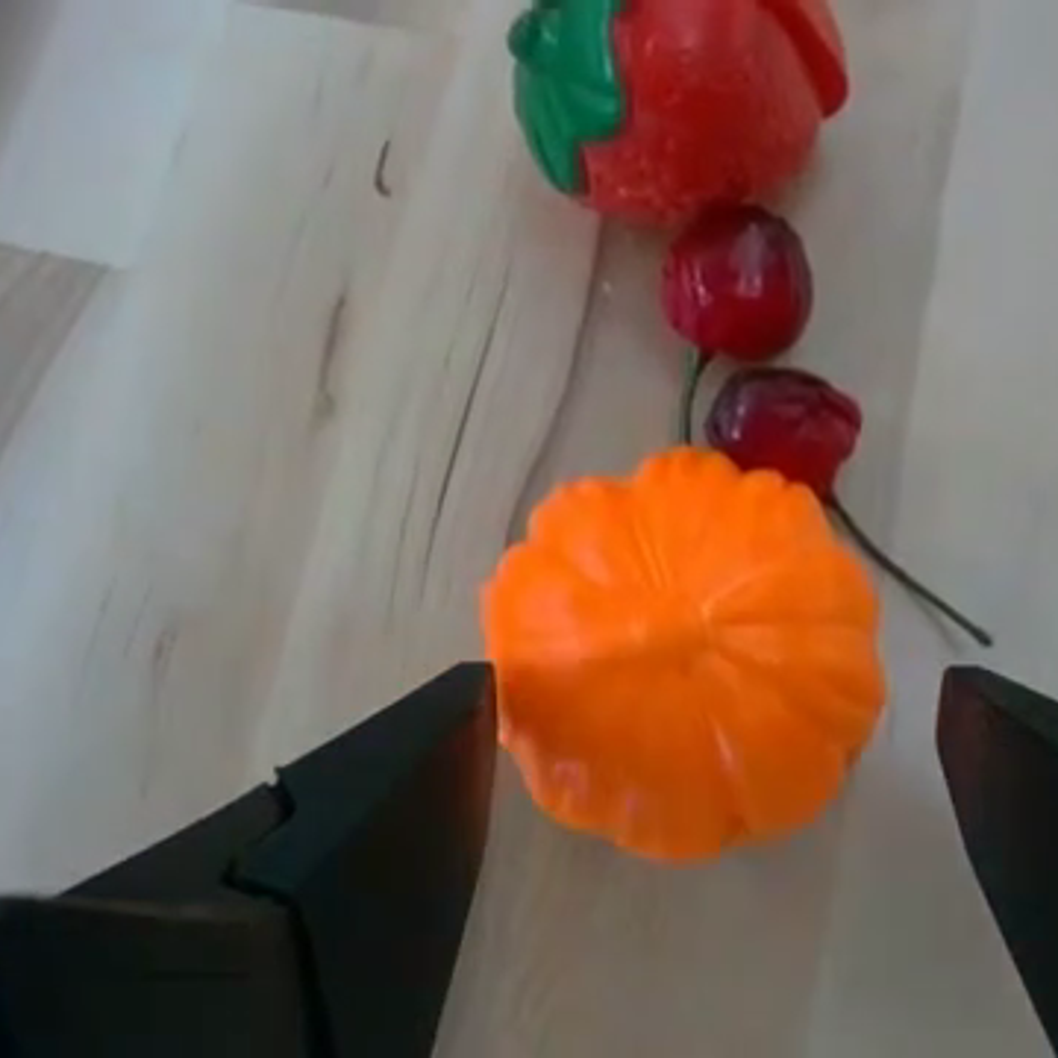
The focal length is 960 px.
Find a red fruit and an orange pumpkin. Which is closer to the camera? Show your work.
Red fruit: pixel (739, 289), depth ≈ 13.8 cm
Orange pumpkin: pixel (680, 612), depth ≈ 10.7 cm
Compare the depths: 10.7 < 13.8
Answer: orange pumpkin
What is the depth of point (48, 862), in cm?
14.0
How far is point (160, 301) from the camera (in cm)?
15.9
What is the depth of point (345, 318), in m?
0.157
